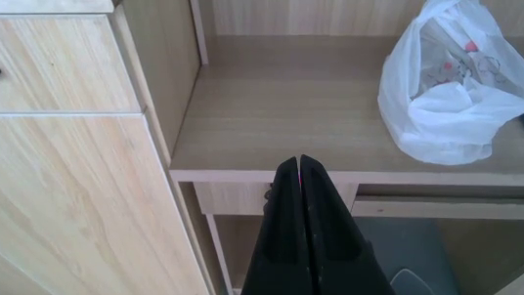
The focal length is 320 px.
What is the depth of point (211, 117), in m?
0.57
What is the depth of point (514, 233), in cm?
80.8
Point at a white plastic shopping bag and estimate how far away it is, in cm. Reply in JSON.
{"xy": [458, 83], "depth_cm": 46.2}
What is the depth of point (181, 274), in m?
0.76
